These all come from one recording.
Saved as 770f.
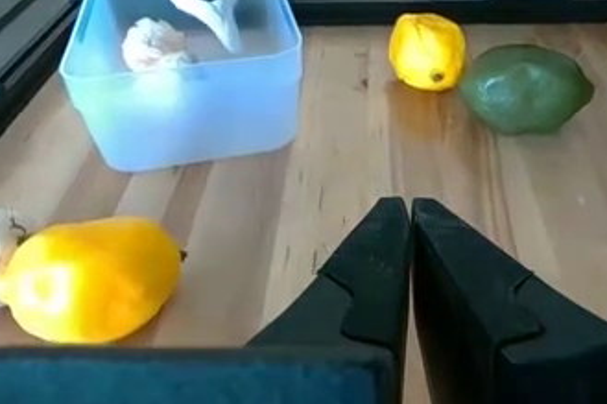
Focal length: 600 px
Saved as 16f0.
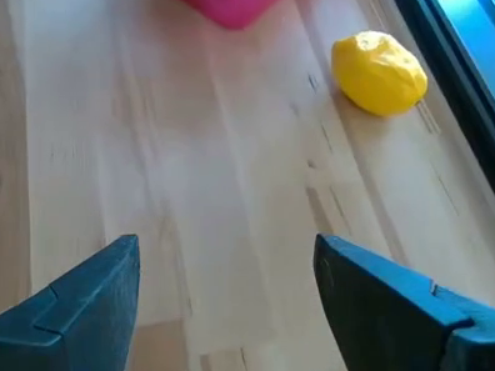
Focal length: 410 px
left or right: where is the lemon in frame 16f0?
Right

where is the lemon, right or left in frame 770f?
Left

